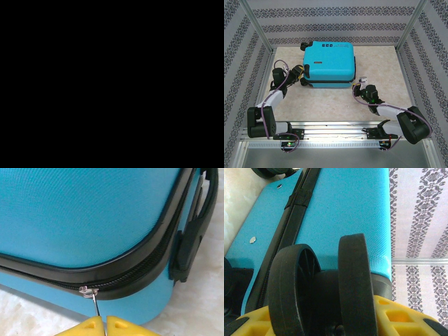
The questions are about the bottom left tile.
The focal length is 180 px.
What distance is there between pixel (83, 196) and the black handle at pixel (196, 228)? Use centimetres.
10.1

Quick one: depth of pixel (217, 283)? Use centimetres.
20.4

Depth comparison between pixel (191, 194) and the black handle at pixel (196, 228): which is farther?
pixel (191, 194)

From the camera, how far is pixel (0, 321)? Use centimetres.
25.5

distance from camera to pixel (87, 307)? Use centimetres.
16.9

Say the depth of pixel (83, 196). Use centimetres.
7.7

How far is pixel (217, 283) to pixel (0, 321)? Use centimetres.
29.1

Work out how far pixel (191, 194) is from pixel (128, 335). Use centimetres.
14.1

